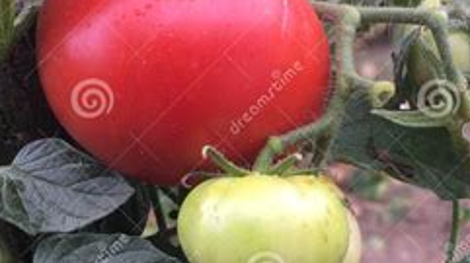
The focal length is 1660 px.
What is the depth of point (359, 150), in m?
0.543
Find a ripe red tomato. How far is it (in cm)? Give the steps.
Position in the image: (178, 57)
Edge pixels: (41, 37), (326, 73)
Span in the image = √((326 − 41)² + (73 − 37)²) = 287 px
Actual span ≈ 8.5 cm
Distance = focal length × actual span ÷ span in the image = 1660 × 8.5 ÷ 287 = 49.2 cm
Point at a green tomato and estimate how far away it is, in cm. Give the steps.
Position in the image: (270, 236)
Edge pixels: (178, 225), (359, 252)
Span in the image = √((359 − 178)² + (252 − 225)²) = 183 px
Actual span ≈ 5.3 cm
Distance = focal length × actual span ÷ span in the image = 1660 × 5.3 ÷ 183 = 48.1 cm
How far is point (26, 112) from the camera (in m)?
0.525
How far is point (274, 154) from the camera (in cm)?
49.7
